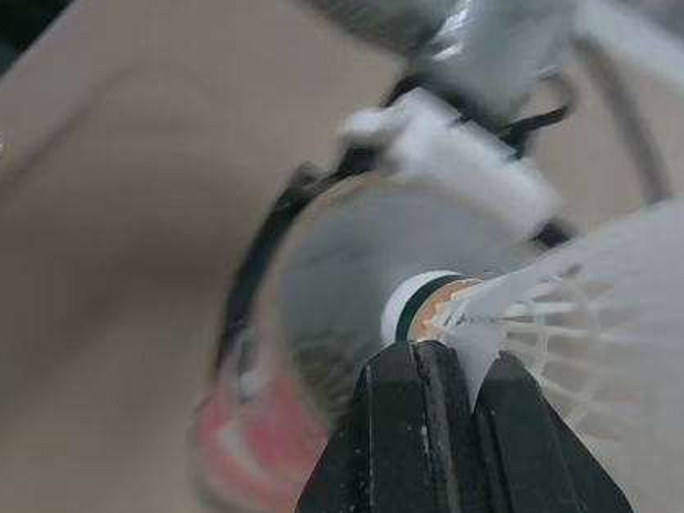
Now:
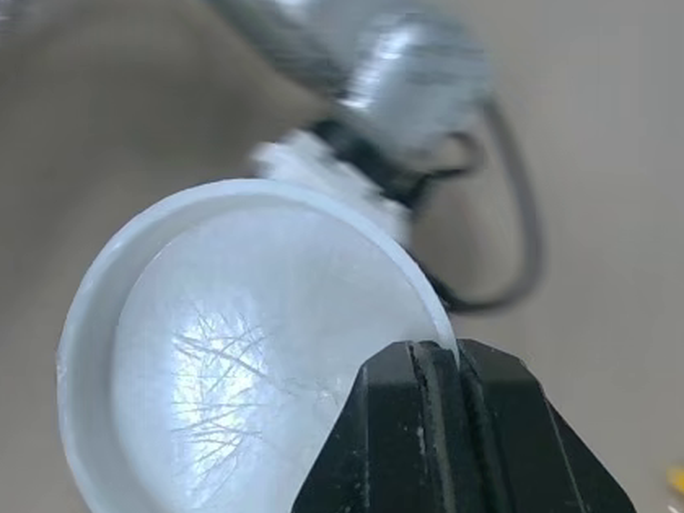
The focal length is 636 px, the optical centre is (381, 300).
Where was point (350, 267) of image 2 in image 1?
moved
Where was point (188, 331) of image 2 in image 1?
moved
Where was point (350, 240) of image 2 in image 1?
moved
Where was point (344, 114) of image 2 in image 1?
moved
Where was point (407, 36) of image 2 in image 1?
moved
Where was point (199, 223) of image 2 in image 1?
moved
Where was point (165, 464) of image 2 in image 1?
moved
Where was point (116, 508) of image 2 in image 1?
moved
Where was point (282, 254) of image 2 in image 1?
moved
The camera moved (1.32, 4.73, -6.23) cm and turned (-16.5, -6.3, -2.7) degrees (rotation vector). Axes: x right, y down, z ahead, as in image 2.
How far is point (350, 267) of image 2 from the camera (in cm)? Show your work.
Match in image 1: it moved, so can't triangulate
Depth ≈ 10.8 cm
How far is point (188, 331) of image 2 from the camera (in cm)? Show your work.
Match in image 1: it moved, so can't triangulate
Depth ≈ 11.2 cm
